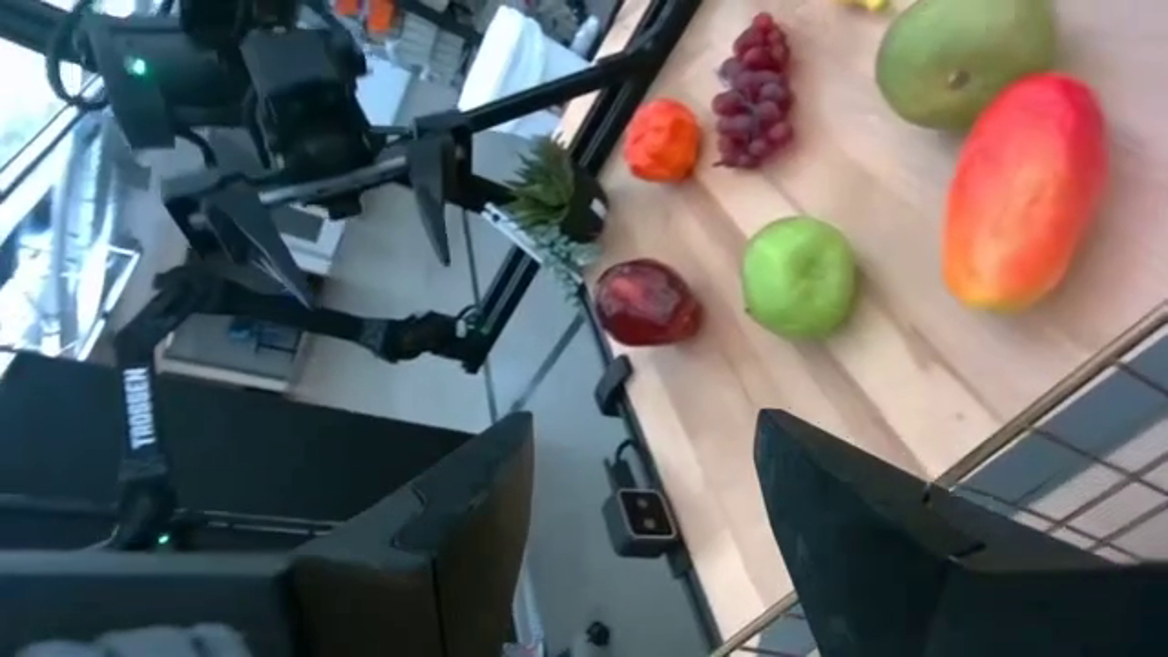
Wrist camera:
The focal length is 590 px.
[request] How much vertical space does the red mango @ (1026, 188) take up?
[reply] around 6.1 cm
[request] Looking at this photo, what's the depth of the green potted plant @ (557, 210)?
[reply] around 63.6 cm
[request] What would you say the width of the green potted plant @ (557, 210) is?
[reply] around 11.9 cm
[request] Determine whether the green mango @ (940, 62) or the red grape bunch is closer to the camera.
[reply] the green mango
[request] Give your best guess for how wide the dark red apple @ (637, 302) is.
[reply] around 8.6 cm
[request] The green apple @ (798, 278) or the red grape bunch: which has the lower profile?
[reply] the red grape bunch
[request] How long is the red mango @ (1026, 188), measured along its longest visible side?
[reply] around 11.1 cm
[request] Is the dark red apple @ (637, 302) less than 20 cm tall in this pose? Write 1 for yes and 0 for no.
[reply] 1
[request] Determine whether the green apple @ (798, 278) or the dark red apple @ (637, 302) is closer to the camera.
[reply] the green apple
